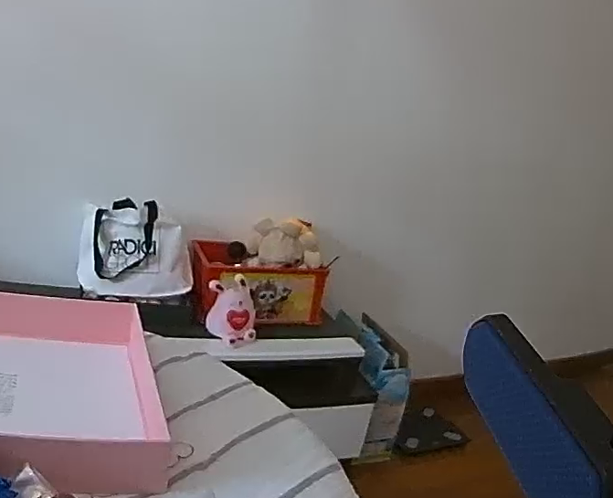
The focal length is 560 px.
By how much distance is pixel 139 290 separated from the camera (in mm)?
1357

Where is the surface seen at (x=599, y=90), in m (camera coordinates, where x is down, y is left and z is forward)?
(-0.570, -1.191, 1.974)

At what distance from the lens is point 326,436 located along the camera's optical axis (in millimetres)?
1432

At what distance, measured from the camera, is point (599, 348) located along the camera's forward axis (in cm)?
241.1

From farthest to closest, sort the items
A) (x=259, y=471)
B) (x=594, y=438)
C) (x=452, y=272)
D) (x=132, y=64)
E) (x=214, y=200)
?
(x=452, y=272) → (x=214, y=200) → (x=132, y=64) → (x=259, y=471) → (x=594, y=438)

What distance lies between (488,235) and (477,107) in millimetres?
448

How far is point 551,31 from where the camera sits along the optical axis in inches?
71.40

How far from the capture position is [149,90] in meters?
1.384

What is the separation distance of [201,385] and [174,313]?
92.0 centimetres

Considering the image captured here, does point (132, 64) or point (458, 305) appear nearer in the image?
point (132, 64)

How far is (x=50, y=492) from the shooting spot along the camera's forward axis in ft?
0.930

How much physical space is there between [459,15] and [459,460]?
141.9 cm

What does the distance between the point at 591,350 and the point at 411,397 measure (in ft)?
3.397

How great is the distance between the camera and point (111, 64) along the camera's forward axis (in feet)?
4.363

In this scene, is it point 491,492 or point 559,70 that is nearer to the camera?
point 491,492

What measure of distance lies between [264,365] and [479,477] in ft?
2.732

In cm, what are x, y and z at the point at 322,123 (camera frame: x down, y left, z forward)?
(-35.5, -5.0, 158.6)

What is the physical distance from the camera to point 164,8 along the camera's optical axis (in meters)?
1.337

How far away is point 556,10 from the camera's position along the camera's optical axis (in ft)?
5.914

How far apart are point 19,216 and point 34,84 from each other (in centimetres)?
35.2

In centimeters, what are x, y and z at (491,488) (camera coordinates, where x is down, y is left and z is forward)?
(74.6, -58.2, 156.5)

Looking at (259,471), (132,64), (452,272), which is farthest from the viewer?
(452,272)

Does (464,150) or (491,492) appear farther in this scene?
(464,150)
